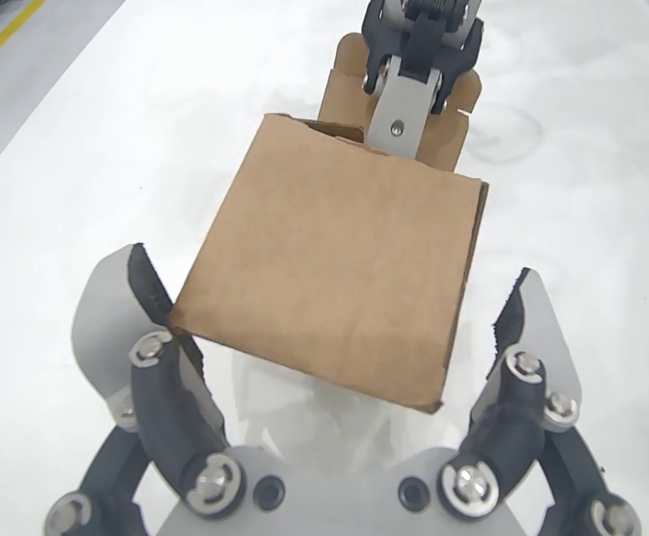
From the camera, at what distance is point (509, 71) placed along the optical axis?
28.8 centimetres

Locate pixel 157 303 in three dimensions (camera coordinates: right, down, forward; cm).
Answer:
(-4.9, 1.0, 10.2)

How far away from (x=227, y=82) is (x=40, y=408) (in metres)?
0.266

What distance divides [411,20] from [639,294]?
0.698 ft

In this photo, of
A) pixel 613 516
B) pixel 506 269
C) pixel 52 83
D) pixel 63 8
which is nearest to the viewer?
pixel 613 516

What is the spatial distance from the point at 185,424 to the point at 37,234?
23.6cm

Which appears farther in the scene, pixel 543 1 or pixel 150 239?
pixel 543 1

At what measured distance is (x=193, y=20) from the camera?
33.2 cm

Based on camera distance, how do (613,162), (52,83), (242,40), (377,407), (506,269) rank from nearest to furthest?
(377,407) < (506,269) < (613,162) < (242,40) < (52,83)

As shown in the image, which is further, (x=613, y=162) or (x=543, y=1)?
(x=543, y=1)

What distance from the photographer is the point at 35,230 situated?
9.16 inches

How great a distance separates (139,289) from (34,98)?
172.9 centimetres

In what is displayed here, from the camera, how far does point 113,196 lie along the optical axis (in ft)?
0.795

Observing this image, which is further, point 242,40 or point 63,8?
point 63,8

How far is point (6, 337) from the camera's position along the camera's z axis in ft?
0.659

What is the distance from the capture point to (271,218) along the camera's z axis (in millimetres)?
118

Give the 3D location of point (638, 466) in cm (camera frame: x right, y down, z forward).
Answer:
(15.9, 10.2, 15.6)

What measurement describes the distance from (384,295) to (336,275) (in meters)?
0.017

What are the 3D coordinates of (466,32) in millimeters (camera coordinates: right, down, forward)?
(58, -96, 129)

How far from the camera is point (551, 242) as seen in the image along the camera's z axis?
0.213m

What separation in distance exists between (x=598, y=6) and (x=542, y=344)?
18.67 inches

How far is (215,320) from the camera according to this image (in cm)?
10.9

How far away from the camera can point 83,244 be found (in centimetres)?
22.6
